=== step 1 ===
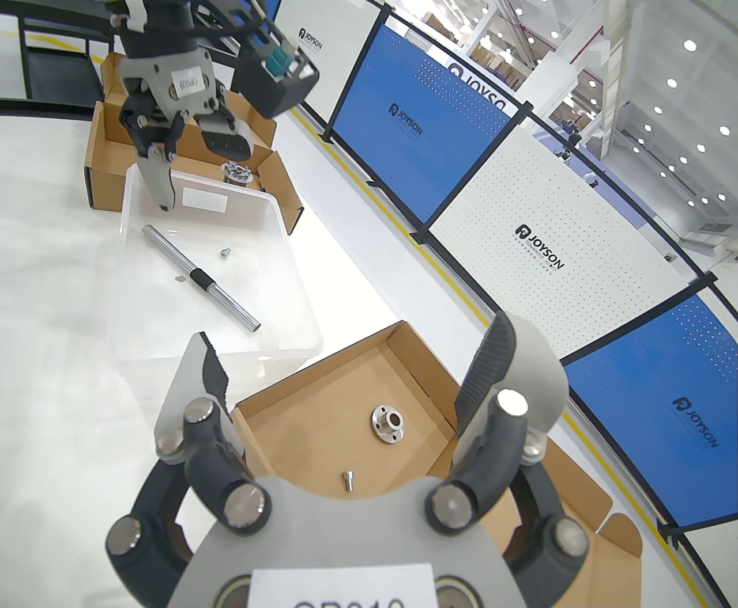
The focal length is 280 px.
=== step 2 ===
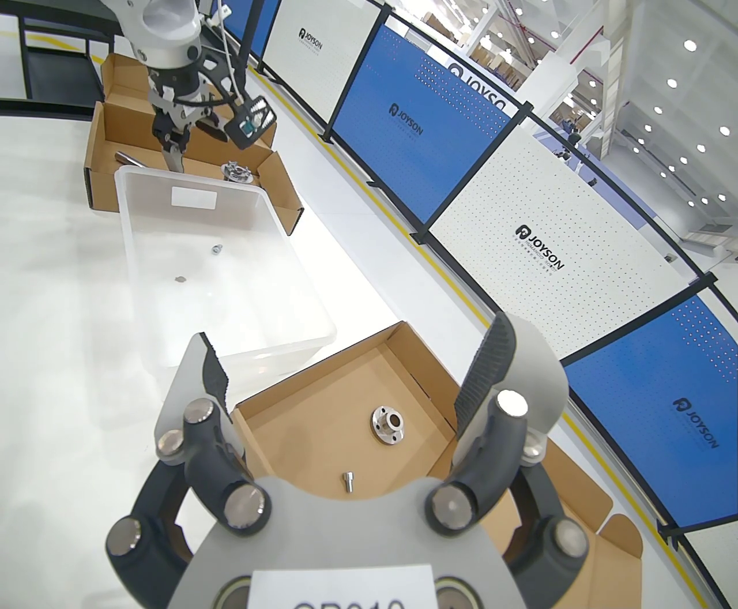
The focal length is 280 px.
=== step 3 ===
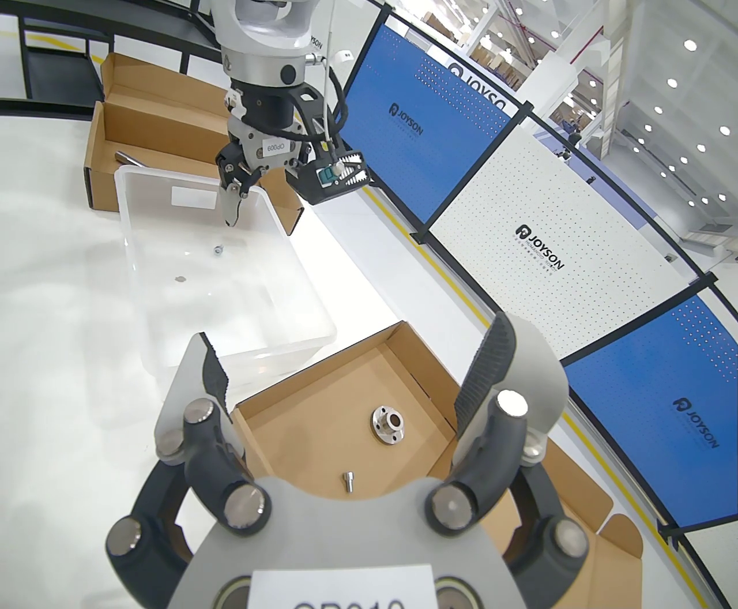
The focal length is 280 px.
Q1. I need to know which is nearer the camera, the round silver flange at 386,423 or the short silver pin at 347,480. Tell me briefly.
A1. It looks like the short silver pin is nearer.

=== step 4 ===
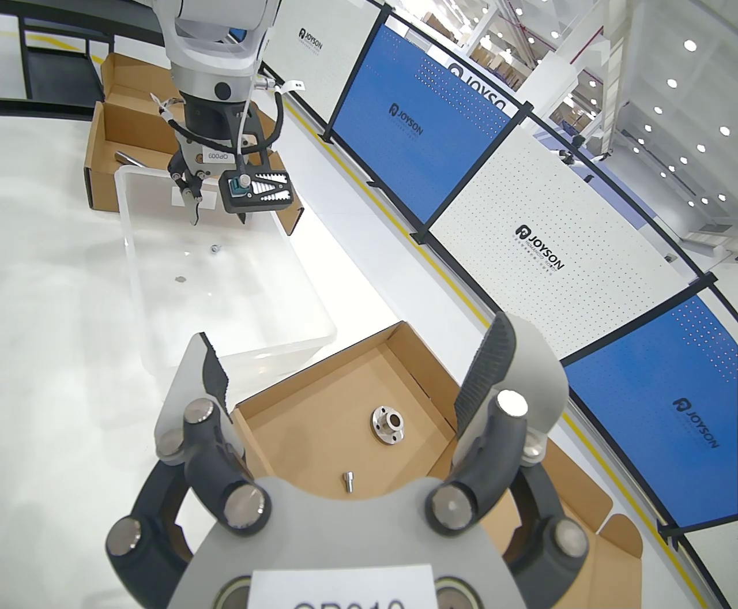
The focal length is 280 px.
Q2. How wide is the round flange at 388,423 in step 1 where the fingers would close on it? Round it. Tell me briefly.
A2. About 2 in, judging by the image.

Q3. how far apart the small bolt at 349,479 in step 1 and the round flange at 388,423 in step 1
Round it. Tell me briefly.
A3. My estimate is 3 in.

